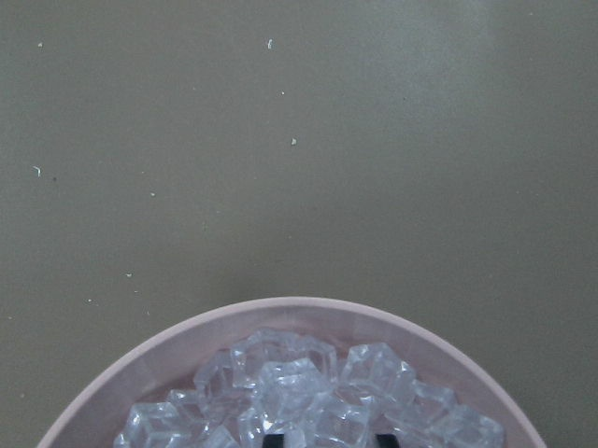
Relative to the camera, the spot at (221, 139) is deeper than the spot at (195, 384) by 9.9 centimetres.
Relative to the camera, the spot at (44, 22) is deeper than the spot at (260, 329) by 10.2 centimetres.
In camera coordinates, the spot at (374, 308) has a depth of 25.5 centimetres.
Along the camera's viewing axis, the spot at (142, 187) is 26.3 centimetres out.
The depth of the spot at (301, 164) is 27.4 centimetres.
